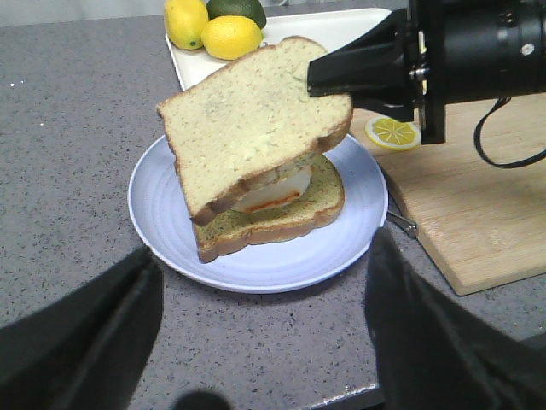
The 3D distance between the bread at (x=247, y=120) and pixel (x=228, y=206) comes to 6.3cm.
When the bread at (x=247, y=120) and the metal utensil at (x=401, y=224) are compared by distance to the camera, the closer is the bread.
Looking through the camera, pixel (x=264, y=371) is about 27.6cm away.
